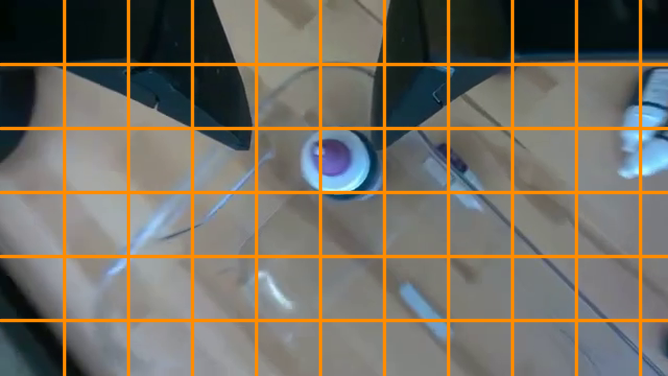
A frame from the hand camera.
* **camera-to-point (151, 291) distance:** 27.1 cm
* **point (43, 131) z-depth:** 29.2 cm
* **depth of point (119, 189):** 27.7 cm
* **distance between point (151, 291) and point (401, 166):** 21.9 cm
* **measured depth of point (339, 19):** 24.3 cm
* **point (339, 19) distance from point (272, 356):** 25.1 cm
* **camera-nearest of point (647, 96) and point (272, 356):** point (647, 96)
